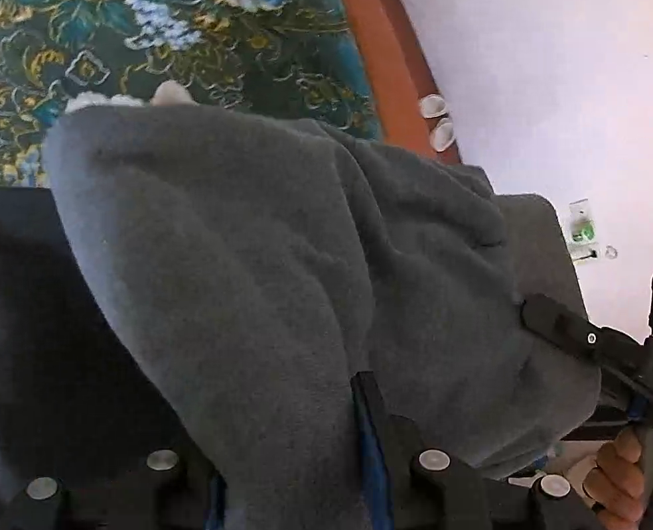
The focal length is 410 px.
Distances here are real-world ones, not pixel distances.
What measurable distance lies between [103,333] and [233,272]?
3.37 inches

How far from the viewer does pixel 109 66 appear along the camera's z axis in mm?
410

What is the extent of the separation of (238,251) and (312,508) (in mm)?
76

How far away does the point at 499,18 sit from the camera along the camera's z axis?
1.483 metres

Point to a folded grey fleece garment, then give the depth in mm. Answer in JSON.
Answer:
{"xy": [261, 286], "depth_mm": 115}

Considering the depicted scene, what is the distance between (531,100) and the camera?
4.730 ft

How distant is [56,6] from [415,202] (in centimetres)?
53.6

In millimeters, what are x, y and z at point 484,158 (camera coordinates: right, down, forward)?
(685, -459, 1633)

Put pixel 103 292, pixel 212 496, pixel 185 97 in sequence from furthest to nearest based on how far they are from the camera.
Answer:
pixel 185 97
pixel 103 292
pixel 212 496

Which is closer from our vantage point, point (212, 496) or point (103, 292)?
point (212, 496)

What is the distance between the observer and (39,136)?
34.8 centimetres

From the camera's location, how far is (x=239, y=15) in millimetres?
553

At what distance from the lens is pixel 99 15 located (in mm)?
408

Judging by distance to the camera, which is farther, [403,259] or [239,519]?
[403,259]

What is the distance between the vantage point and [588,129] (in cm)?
128.4

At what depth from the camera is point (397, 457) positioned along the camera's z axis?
0.284 ft

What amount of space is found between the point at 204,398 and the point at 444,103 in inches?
75.60

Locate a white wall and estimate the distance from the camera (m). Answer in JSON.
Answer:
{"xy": [586, 7], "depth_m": 1.168}

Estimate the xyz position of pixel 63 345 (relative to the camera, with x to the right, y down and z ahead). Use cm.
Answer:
(-11.2, 3.5, 14.6)
